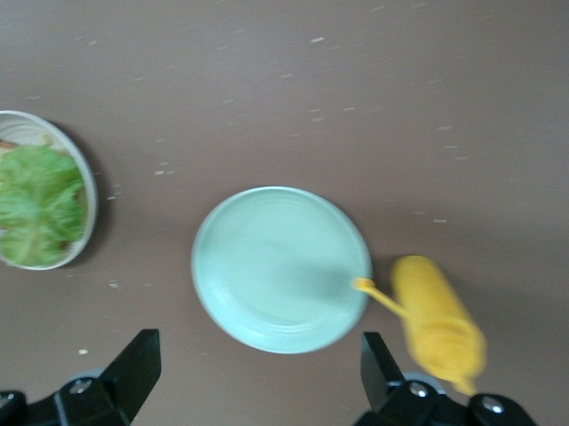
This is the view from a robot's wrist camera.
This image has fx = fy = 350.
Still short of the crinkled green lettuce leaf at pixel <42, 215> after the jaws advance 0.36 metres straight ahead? Nope
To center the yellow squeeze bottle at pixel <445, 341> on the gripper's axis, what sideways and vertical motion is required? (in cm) Right 12.2 centimetres, down 3.7 centimetres
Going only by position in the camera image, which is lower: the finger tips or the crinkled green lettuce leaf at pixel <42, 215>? The finger tips
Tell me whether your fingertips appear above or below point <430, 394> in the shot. Above
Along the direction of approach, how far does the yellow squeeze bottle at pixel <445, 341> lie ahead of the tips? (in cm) 6.9 centimetres
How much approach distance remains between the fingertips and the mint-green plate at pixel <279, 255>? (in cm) 23.5 centimetres
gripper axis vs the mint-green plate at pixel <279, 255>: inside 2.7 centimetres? Yep
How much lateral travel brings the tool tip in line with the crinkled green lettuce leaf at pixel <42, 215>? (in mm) Left 286 millimetres
